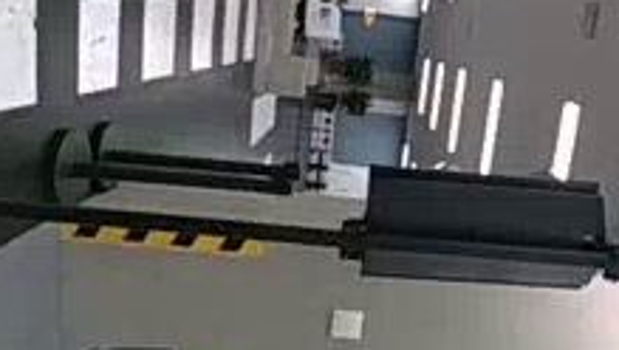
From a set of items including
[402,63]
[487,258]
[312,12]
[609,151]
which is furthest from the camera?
[402,63]

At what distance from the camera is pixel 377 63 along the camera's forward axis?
10705mm

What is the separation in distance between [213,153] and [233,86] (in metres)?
0.769

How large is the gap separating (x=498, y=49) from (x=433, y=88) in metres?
3.378

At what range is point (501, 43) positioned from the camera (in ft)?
20.112

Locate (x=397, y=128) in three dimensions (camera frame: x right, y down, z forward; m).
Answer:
(1.604, -0.841, 10.935)

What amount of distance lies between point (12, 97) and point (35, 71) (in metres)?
0.155

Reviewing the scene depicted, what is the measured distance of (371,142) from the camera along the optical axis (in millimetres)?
11036

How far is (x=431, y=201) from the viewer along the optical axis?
1709 mm

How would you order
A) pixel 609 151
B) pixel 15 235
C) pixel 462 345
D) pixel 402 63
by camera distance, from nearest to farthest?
pixel 15 235 < pixel 462 345 < pixel 609 151 < pixel 402 63

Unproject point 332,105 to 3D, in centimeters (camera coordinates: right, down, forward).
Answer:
(43.4, -121.4, 1078.8)

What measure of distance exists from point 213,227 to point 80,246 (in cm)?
96.3

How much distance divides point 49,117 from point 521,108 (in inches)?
161.27

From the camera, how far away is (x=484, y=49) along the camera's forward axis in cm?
689.9

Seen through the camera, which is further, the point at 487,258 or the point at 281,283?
the point at 281,283

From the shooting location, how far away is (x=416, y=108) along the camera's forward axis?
1067.3 centimetres

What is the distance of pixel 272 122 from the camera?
7.599 meters

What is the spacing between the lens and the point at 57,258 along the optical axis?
95.12 inches

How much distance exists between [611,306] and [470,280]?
3.201ft

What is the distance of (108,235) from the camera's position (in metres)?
2.434

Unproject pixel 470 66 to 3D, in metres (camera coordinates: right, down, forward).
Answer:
(2.043, -1.379, 7.522)

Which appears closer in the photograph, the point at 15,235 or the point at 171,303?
the point at 15,235

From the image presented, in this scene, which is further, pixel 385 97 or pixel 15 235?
pixel 385 97
